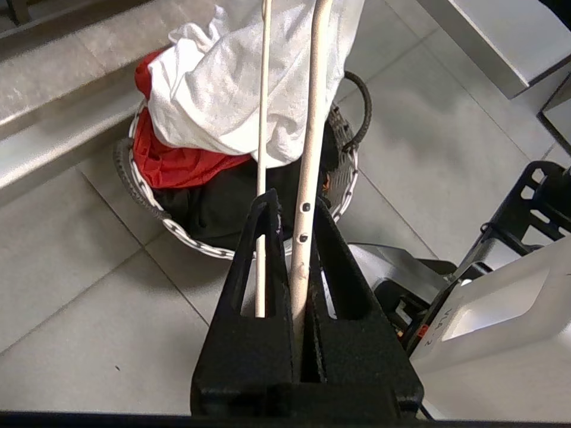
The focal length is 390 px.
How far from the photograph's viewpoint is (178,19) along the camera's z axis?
707mm

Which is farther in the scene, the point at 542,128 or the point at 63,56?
the point at 542,128

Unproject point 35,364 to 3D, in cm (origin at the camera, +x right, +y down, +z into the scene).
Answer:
(-47.0, 28.5, 68.1)

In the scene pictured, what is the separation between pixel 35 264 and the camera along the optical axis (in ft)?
2.397

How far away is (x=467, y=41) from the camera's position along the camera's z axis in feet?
4.738

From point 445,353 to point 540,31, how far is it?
4.396ft

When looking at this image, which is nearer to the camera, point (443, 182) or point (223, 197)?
point (223, 197)

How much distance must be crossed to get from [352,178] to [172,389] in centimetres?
54.5

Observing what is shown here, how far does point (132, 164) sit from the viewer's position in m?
0.534

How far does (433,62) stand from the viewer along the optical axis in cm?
138.5

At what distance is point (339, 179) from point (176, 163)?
282 millimetres

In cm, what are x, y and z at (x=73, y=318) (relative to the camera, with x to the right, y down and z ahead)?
(-42.2, 20.9, 72.8)

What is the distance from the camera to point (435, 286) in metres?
0.781

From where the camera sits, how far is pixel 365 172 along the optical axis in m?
1.121

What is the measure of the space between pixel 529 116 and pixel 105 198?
4.873ft

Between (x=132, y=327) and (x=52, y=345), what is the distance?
0.150 m

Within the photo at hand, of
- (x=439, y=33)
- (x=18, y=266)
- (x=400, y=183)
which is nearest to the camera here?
(x=18, y=266)

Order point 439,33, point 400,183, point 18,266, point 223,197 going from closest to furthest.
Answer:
point 223,197
point 18,266
point 400,183
point 439,33

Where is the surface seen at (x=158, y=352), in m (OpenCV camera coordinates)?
(-0.261, 0.285, 0.768)

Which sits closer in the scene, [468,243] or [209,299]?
[209,299]

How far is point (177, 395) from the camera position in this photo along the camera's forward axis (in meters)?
0.758

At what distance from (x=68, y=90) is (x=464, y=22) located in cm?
136.3

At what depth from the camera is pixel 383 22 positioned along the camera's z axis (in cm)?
135.0
